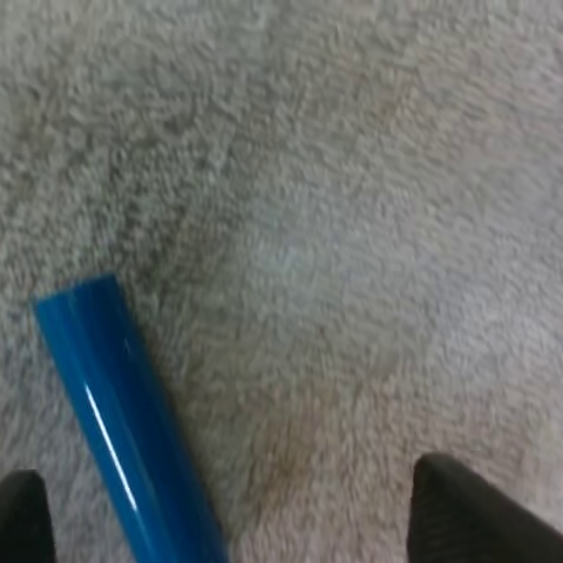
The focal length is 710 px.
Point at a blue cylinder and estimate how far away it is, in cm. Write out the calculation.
Pixel: (95, 345)
Edge pixels: (90, 448), (171, 415)
Size in the image = sqrt((171 - 90)^2 + (448 - 415)^2) = 87 px
Physical size ≈ 1.8 cm
Depth = focal length * physical size / size in the image = 710 * 1.8 / 87 = 14.7 cm
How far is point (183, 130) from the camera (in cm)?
15.4
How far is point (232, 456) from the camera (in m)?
0.15
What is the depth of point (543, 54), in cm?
16.2
